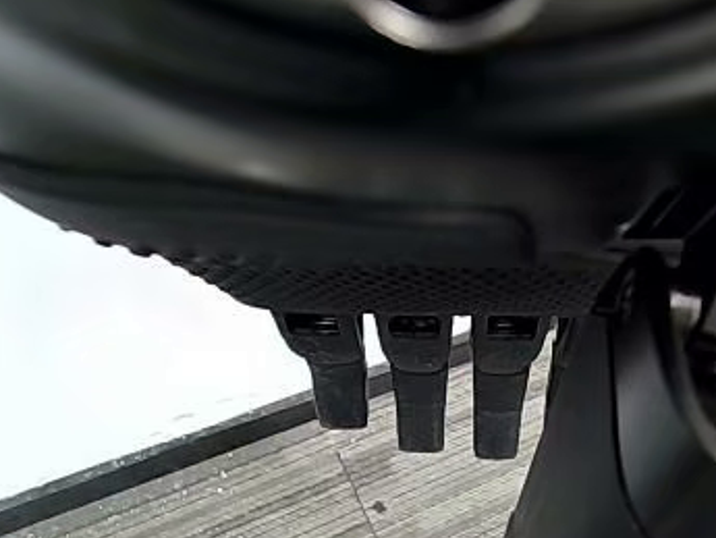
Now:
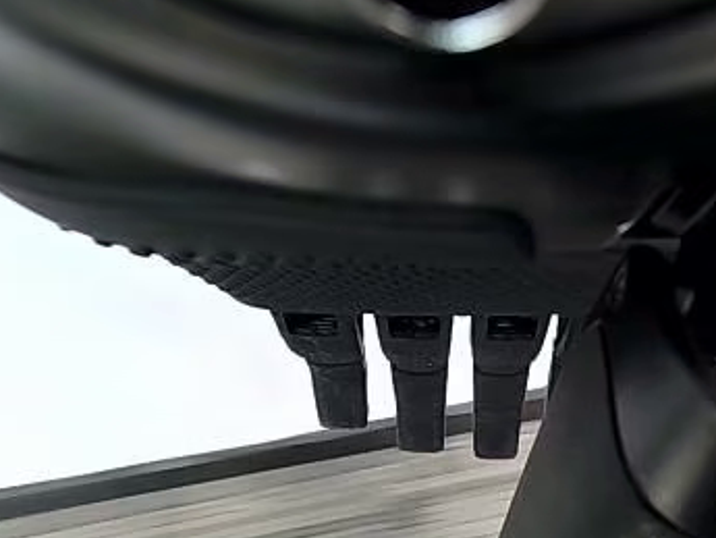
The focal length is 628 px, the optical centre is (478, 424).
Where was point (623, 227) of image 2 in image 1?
on the gripper
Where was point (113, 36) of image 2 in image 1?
on the gripper
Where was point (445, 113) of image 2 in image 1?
on the gripper
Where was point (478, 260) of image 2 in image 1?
on the gripper
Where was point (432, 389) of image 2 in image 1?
on the gripper
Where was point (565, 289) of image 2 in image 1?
on the gripper
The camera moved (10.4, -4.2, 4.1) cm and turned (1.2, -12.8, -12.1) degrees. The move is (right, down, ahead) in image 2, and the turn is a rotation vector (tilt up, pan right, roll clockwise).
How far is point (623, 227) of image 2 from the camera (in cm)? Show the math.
Same point in image 1: it moves with the camera, so can't triangulate
Depth ~ 5.9 cm
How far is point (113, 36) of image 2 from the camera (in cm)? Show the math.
Same point in image 1: it moves with the camera, so can't triangulate
Depth ~ 4.0 cm
